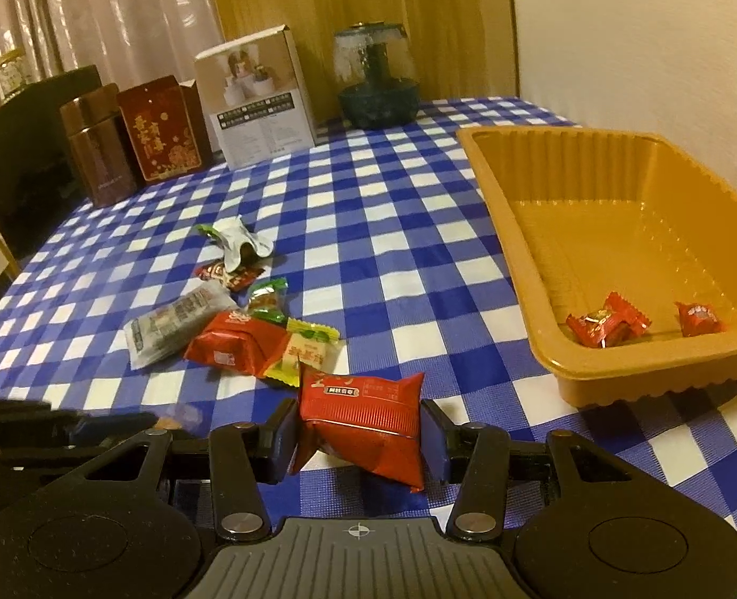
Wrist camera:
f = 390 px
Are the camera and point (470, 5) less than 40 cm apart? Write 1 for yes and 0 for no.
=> 0
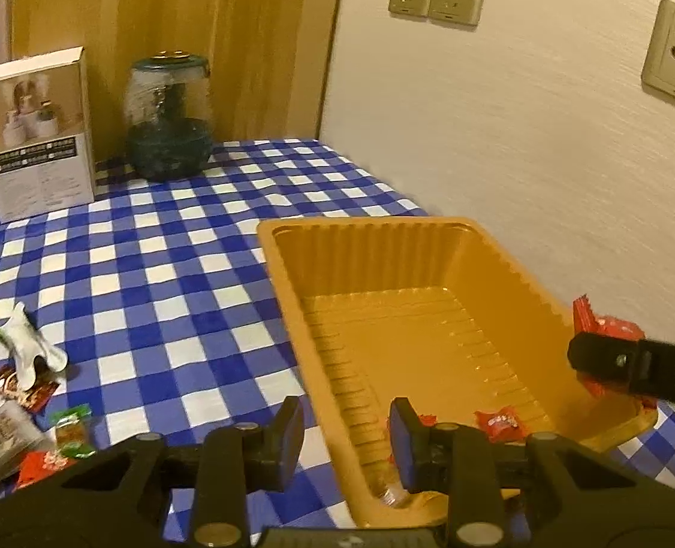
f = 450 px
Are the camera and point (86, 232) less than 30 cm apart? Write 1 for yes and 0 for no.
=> 0
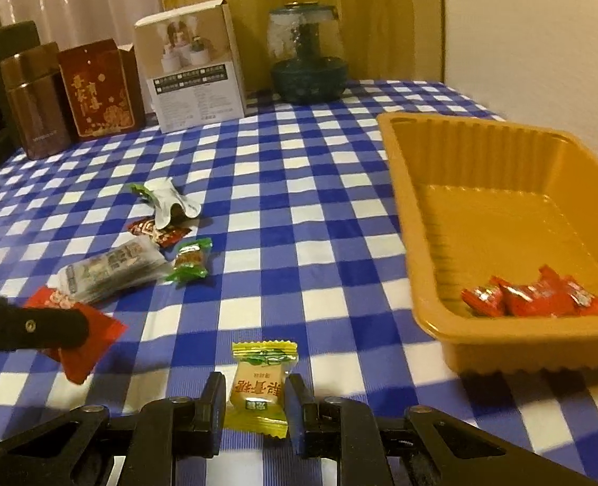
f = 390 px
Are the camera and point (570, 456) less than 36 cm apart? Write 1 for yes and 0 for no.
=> 1
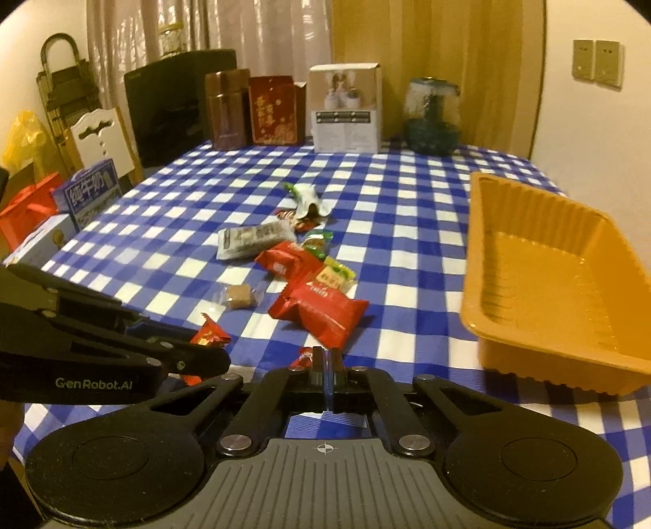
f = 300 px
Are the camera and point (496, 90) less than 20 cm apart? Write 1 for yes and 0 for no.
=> 0
